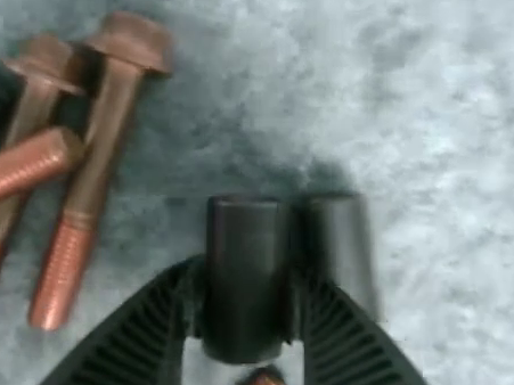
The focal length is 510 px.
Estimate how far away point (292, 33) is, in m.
0.12
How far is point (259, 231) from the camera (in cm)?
10.7
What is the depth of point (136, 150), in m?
0.12
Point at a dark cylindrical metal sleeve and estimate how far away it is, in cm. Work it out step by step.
Pixel: (244, 308)
Edges: (242, 362), (251, 197)
Apparent span = sqrt((251 - 242)**2 + (362 - 197)**2) = 165 px
True span ~ 3.5 cm
Distance from the camera = focal length * true span / apparent span = 510 * 3.5 / 165 = 10.8 cm
